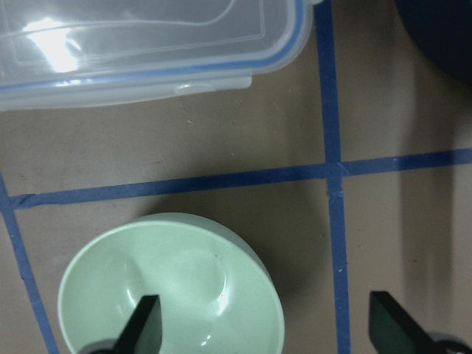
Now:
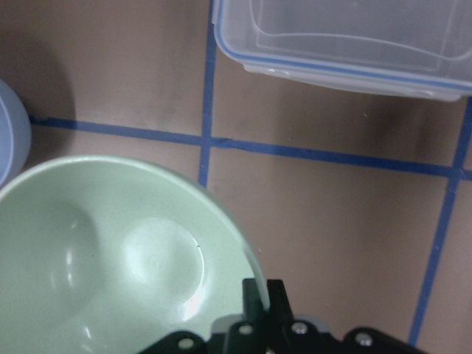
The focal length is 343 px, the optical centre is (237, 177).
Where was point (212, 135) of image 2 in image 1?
[10, 195]
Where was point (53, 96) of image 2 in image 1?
out of view
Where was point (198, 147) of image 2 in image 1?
[1, 214]
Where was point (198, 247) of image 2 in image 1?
out of view
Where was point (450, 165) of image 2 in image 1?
[324, 161]
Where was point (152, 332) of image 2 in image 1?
out of view
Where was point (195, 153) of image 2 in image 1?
out of view
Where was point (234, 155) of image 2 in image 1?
[46, 213]
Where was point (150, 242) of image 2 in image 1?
out of view
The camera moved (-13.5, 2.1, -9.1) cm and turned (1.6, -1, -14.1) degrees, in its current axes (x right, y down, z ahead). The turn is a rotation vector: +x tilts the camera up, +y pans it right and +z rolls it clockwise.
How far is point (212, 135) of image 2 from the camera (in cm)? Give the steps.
In image 1: (10, 195)
Lens distortion: small
With the camera's turn undone = (10, 195) rotated by (-1.6, 1, 14.1) degrees = (20, 150)
Disparity in x = 20 − 212 = -192 px
Pixels from centre = 20 − 237 = -217 px
Depth = (focal length × move right − pixels from centre × move ahead) / disparity = (343 × (-13.5) − (-217) × (-9.1)) / (-192) = (-4630.5 − 1974.7) / (-192) = -6605.2 / (-192) = 34.4 cm
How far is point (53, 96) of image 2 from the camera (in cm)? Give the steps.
In image 1: out of view, so can't triangulate
Depth by eye ≈ 35.8 cm
